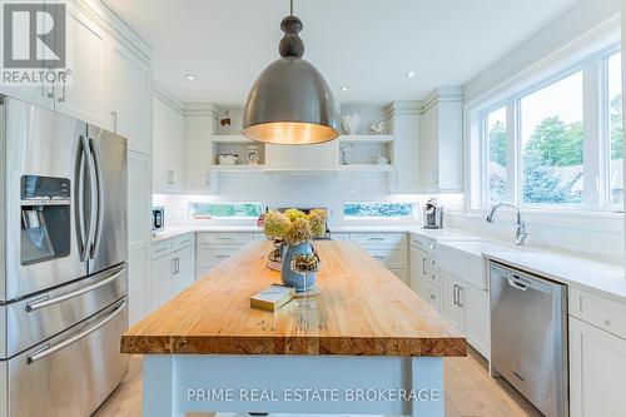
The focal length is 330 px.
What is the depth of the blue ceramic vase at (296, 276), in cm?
135.8
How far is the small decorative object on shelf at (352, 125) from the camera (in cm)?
445.3
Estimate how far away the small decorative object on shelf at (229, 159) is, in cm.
447.3
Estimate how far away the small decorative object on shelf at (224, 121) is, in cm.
459.8
